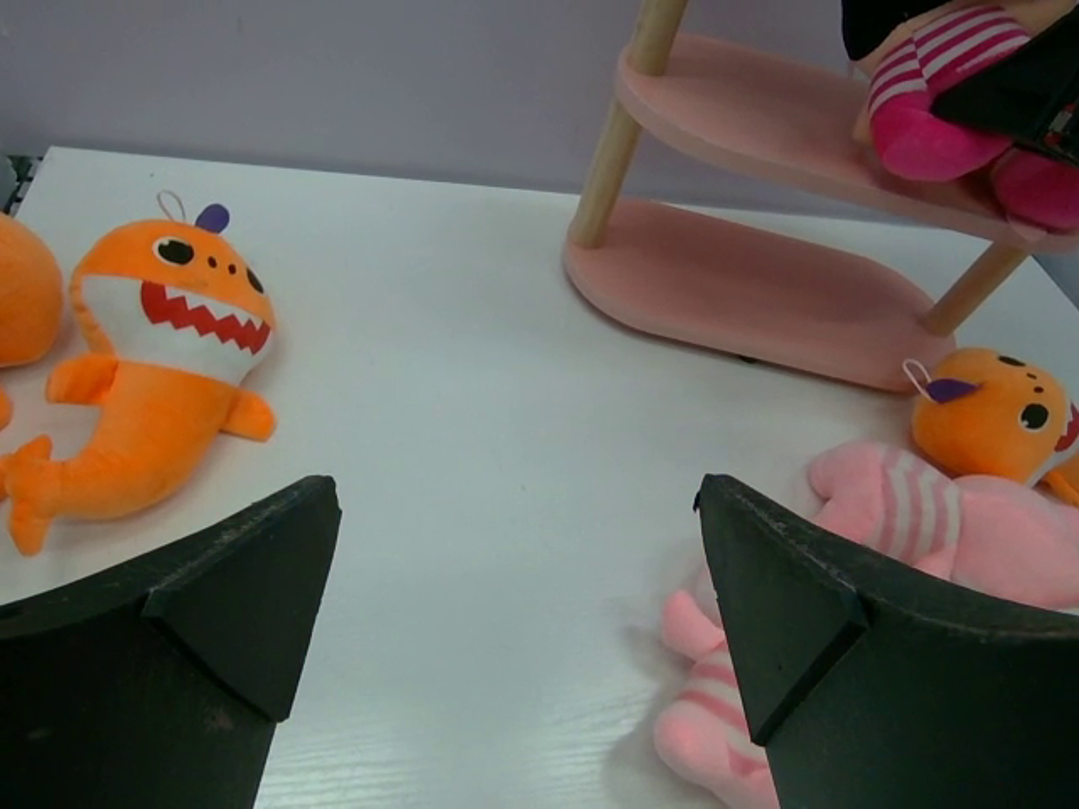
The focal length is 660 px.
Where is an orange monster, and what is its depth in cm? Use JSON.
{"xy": [174, 312], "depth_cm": 40.0}
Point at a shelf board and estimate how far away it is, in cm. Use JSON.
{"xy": [754, 113], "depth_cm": 47.5}
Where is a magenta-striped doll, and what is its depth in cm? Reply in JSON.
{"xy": [916, 49], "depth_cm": 40.9}
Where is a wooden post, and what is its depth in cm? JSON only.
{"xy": [998, 262], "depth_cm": 57.1}
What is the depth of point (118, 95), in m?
0.559
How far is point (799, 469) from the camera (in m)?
0.537
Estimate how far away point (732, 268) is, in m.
0.634
